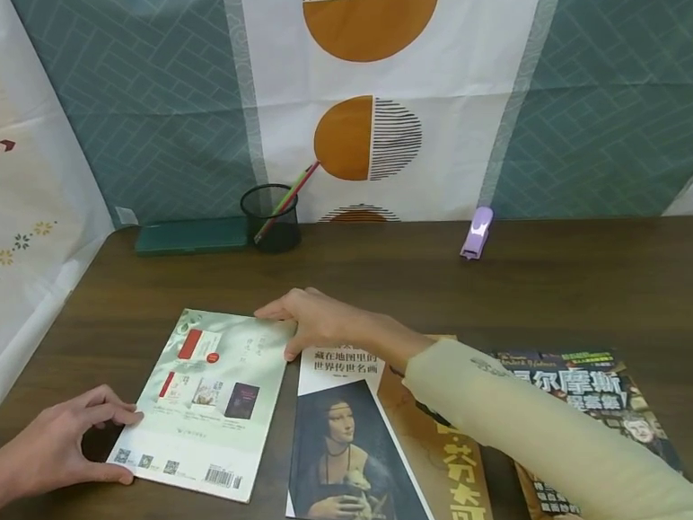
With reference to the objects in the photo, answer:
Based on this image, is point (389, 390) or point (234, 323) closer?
point (389, 390)

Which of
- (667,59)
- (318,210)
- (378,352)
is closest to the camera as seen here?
(378,352)

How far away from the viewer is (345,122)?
598 mm

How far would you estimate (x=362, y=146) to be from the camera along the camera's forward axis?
0.625 metres

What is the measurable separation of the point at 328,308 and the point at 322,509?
21.7cm

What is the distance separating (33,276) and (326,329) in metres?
0.483

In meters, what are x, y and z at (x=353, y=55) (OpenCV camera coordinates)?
(0.007, -0.283, 0.532)

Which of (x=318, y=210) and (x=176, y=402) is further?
(x=318, y=210)

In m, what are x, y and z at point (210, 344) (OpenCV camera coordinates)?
(-0.182, 0.126, 0.549)

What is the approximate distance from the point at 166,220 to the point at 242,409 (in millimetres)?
423

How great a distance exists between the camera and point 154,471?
43.3 cm

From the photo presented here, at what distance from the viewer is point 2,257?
1.763ft

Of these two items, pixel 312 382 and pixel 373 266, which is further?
pixel 373 266

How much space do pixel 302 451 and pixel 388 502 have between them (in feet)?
0.321

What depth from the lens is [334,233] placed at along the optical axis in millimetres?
725

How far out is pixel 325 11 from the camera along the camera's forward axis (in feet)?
1.619

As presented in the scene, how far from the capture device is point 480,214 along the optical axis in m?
0.653

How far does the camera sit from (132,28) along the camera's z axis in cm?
45.1

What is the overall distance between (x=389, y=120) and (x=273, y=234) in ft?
0.859

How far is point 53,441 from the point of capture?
38.0 centimetres

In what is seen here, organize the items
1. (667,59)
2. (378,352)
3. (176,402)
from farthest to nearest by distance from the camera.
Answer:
(667,59) > (176,402) > (378,352)

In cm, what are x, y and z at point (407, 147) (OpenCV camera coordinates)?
(8.6, -18.1, 63.2)

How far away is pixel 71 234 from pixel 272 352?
0.419 meters
